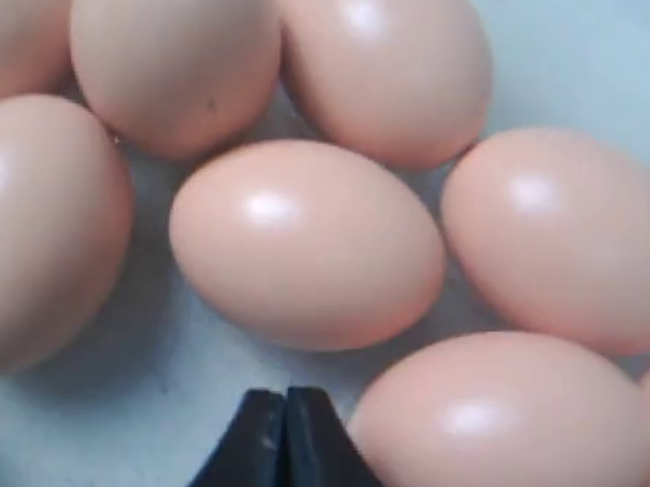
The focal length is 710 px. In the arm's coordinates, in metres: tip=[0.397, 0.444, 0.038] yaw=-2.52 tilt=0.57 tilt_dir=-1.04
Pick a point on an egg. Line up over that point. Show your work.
Egg: at (500, 435)
Spot straight below the gripper: (269, 426)
Error right in the picture ≈ 0.039 m
Error up in the picture ≈ 0.001 m
Picture right, in the arm's axes = (cos(yaw), sin(yaw)) = (cos(-2.52), sin(-2.52)) = (-0.813, -0.582)
Picture up, in the arm's axes = (-sin(yaw), cos(yaw)) = (0.582, -0.813)
Move = error right × picture right + error up × picture up = 0.039 × (-0.813, -0.582) + 0.001 × (0.582, -0.813) = (-0.031, -0.024) m
Target = tip + move = (0.397, 0.444) + (-0.031, -0.024) = (0.366, 0.420) m
Distance to move = √((-0.031)² + (-0.024)²) = 0.039 m
Lined up to begin with (within 0.02 m)? 0.039 ≥ 0.02, so no
